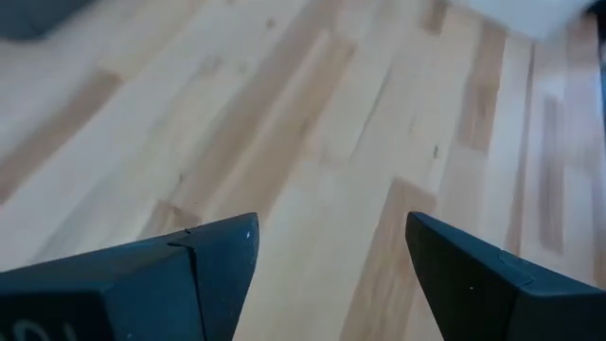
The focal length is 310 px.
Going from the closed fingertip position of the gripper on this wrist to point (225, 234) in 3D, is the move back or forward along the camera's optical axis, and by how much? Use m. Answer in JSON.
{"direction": "back", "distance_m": 0.028}

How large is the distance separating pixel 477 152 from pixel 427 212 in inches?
4.03

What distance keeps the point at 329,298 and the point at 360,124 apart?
17.0cm

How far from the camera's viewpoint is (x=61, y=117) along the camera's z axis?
0.844 feet

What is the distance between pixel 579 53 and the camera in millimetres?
447

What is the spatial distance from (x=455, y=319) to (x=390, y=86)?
30.4cm

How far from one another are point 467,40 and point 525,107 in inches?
4.60

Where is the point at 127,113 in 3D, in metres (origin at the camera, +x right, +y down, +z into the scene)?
(-0.159, -0.054, 0.270)

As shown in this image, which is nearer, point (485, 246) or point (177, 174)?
point (485, 246)

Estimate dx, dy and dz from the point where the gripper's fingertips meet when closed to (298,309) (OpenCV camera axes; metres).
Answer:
(-0.016, 0.081, 0.117)

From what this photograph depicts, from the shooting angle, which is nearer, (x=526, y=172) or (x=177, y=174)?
(x=177, y=174)

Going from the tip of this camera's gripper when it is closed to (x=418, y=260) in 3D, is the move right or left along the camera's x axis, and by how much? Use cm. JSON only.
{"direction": "right", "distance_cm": 2.6}

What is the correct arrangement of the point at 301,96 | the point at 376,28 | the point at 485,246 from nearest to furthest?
1. the point at 485,246
2. the point at 301,96
3. the point at 376,28

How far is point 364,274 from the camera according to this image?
247 mm

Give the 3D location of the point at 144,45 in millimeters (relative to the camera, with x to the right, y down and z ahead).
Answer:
(-163, -129, 306)

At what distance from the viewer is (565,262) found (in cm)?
28.7

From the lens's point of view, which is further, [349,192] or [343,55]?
[343,55]

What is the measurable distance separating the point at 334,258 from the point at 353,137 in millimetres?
120

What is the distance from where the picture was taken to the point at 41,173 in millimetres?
235

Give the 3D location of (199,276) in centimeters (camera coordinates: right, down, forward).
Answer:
(-2.2, 2.1, 6.4)

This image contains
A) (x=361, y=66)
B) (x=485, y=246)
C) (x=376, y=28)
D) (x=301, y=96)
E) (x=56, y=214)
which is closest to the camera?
(x=485, y=246)

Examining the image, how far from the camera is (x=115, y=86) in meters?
0.280

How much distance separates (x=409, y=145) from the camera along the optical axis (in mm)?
313

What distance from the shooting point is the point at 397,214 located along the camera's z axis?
0.906 ft

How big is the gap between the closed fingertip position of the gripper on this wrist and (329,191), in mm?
164

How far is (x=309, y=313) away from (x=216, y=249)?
178mm

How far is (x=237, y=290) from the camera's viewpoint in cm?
8.4
